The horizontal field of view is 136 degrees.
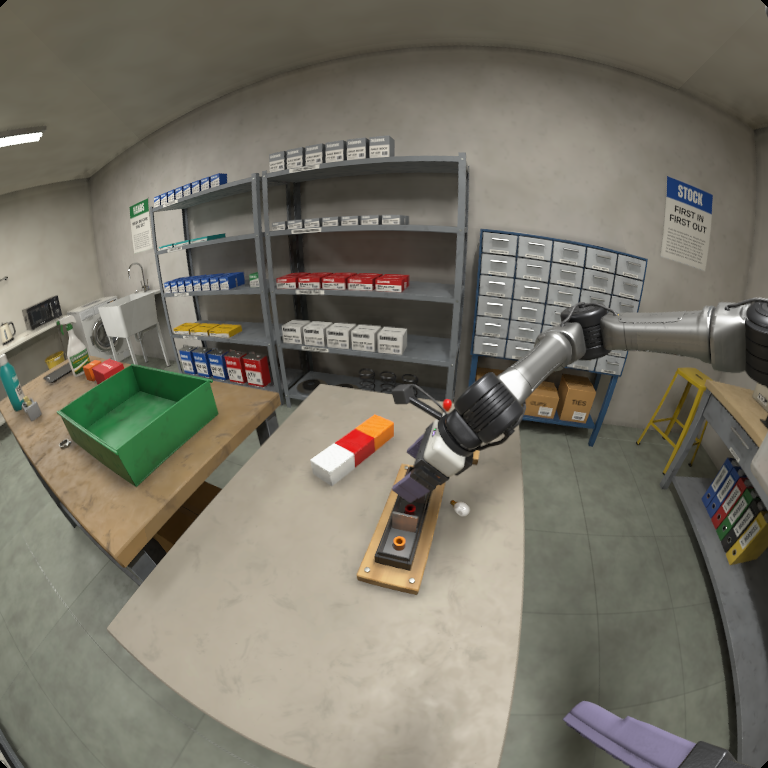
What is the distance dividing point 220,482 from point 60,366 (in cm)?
115.1

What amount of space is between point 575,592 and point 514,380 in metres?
1.27

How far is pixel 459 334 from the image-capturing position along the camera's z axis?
215.0 cm

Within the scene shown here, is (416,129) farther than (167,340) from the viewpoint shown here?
No

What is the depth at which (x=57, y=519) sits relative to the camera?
1160mm

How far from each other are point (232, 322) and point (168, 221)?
1307 mm

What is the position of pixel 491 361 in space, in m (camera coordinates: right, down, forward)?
(0.756, -0.158, 2.191)

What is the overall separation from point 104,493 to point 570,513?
1.90m

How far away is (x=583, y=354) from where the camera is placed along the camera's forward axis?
519mm

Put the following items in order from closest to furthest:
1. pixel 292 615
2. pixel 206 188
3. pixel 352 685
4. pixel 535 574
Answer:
pixel 352 685, pixel 292 615, pixel 535 574, pixel 206 188

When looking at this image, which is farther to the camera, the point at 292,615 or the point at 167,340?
the point at 167,340

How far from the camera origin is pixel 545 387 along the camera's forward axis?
1.98 meters

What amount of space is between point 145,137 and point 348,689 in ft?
13.73

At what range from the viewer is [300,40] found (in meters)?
1.12

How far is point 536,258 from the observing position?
148.3cm

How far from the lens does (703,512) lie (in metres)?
1.09

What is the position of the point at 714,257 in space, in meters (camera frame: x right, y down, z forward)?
(2.286, -0.875, 1.272)

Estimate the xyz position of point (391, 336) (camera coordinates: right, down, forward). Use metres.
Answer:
(0.044, -0.280, 1.898)

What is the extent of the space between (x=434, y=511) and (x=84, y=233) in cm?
508.1

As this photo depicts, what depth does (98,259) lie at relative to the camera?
9.697ft

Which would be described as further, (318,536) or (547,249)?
(547,249)

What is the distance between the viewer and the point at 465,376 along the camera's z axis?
7.561 ft

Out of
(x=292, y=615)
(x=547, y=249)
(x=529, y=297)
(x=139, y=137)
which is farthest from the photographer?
(x=139, y=137)
